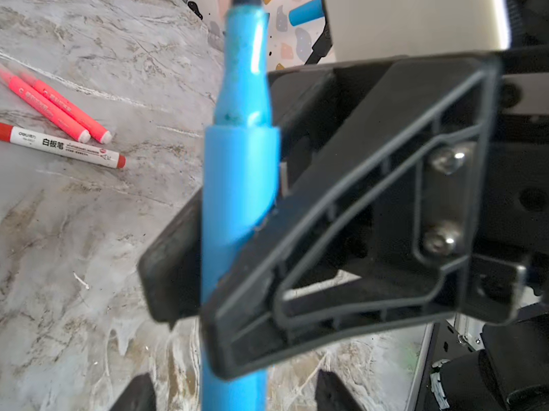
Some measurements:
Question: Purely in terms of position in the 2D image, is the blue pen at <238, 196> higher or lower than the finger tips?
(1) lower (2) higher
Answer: 2

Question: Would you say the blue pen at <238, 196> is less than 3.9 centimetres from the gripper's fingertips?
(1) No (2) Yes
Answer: 1

